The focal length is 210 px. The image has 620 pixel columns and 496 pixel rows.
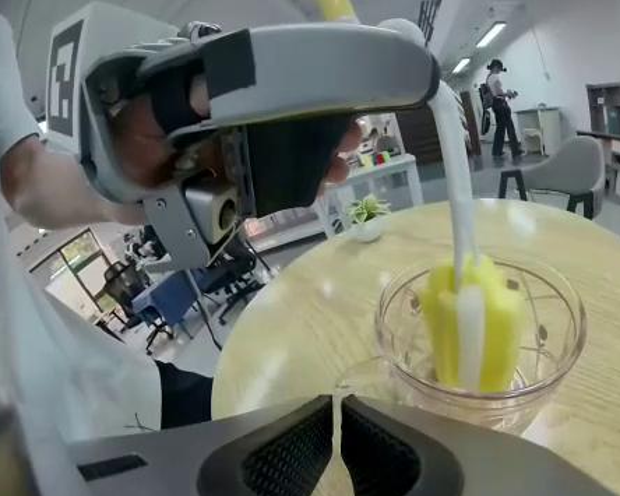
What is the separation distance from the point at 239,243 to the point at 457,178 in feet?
6.501

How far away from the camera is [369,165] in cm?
148.3

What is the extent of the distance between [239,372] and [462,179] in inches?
10.77

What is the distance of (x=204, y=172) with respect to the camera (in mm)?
139

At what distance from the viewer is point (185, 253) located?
0.133 metres

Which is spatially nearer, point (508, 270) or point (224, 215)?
point (224, 215)

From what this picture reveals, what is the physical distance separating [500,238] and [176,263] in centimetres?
36.5

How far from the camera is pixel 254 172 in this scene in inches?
5.61

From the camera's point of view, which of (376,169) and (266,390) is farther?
(376,169)

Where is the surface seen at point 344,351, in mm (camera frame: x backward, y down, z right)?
(-183, 98, 31)

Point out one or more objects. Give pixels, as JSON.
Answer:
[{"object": "cup", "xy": [556, 345]}]

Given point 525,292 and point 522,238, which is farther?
point 522,238

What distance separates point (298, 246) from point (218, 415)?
2.931 m

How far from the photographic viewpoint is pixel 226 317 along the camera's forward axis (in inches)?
76.41

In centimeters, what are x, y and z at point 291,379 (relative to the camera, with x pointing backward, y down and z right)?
(-17.8, 12.4, -2.1)

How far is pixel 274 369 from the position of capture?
198mm

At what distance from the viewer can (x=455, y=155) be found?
0.326ft

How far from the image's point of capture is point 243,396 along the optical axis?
17.9cm
